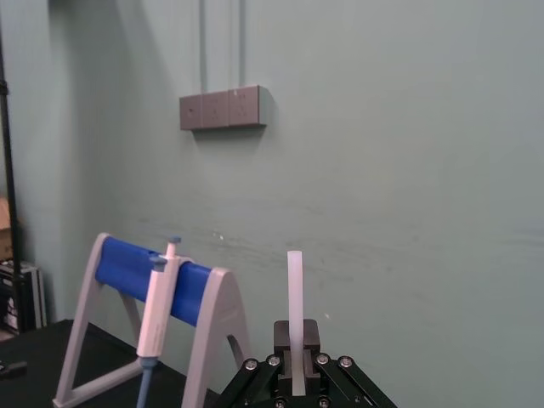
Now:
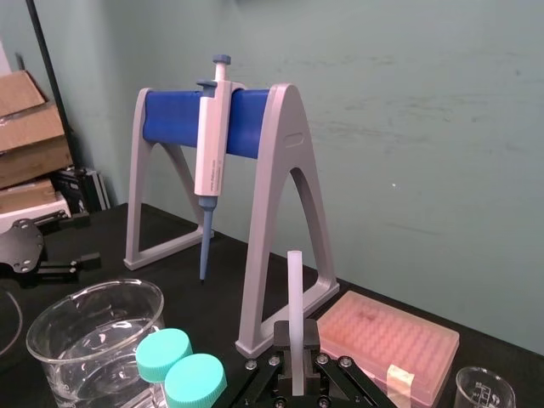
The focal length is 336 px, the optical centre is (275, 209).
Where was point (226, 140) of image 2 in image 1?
[171, 306]
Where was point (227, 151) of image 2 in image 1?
[171, 314]
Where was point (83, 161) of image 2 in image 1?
[24, 254]
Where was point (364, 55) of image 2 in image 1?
[300, 204]
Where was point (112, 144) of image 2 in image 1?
[60, 241]
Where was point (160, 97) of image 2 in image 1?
[117, 246]
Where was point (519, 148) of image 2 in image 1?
[423, 296]
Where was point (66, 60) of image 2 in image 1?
[27, 158]
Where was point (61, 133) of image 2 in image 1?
[7, 226]
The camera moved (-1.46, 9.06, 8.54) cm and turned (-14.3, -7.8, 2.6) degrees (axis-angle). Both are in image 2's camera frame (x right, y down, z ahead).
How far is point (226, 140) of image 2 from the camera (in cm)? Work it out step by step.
Same point in image 1: (171, 306)
Lens distortion: small
Corrected for the turn = (171, 306) rotated by (14.3, 7.8, -2.6) degrees = (225, 221)
Parallax in y = 221 - 140 = 81 px
Pixels from centre = 221 - 209 = 12 px
Depth = (focal length * move down - pixels from centre * move ahead) / parallax = (336 * 9.06 - 12 * 8.54) / 81 = (3044.16 - 102.48) / 81 = 2941.68 / 81 = 36.3 cm
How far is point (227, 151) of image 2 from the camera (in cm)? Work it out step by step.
Same point in image 1: (171, 314)
Lens distortion: small
Corrected for the turn = (171, 314) rotated by (14.3, 7.8, -2.6) degrees = (226, 228)
Parallax in y = 228 - 151 = 77 px
Pixels from centre = 228 - 209 = 19 px
Depth = (focal length * move down - pixels from centre * move ahead) / parallax = (336 * 9.06 - 19 * 8.54) / 77 = (3044.16 - 162.26) / 77 = 2881.9 / 77 = 37.4 cm
